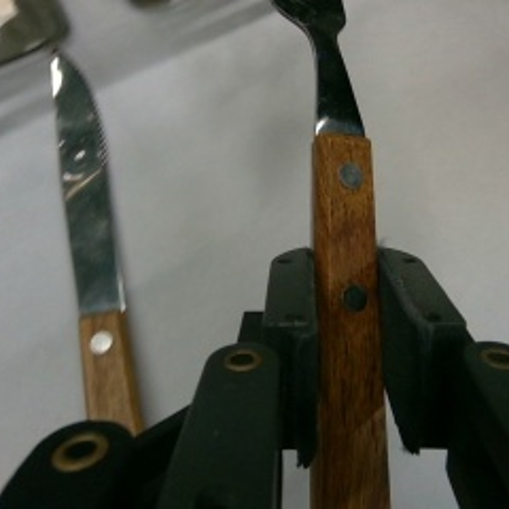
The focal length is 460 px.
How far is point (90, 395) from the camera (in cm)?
12.5
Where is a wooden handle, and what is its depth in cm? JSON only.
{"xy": [109, 376], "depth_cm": 12.7}
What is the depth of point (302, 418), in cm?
7.0
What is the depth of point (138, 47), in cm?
17.9
